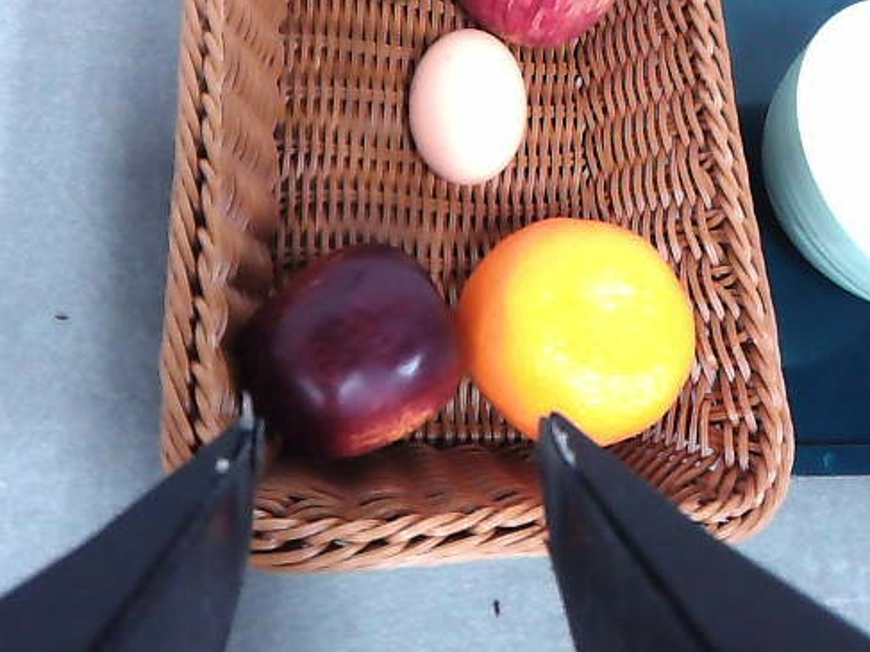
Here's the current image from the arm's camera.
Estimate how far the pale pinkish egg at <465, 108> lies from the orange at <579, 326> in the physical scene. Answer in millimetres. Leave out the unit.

90

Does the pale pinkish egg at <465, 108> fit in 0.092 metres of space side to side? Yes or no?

yes

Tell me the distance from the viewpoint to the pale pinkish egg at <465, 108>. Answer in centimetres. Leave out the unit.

28.9

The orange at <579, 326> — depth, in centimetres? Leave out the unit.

24.9

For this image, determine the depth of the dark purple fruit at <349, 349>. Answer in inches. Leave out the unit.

9.0

